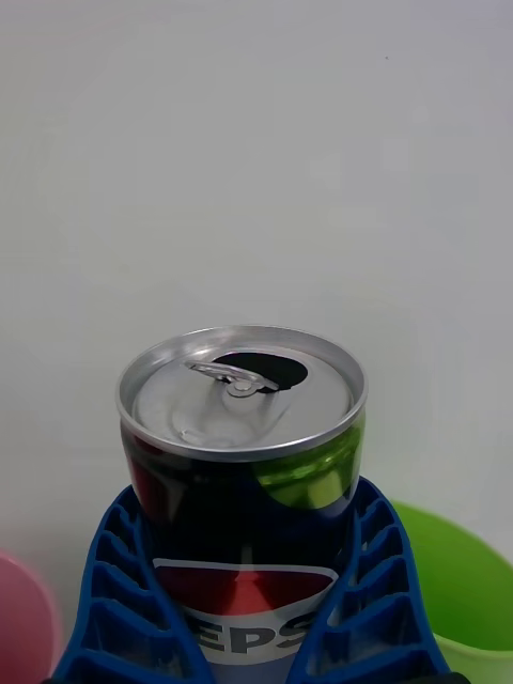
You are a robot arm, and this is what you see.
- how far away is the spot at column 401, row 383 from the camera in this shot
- approx. 38.5 centimeters
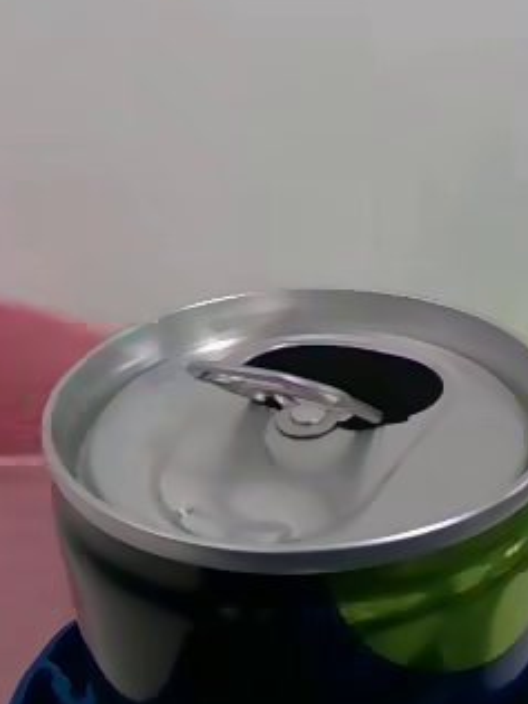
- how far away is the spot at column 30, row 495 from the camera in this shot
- approx. 29.3 centimeters
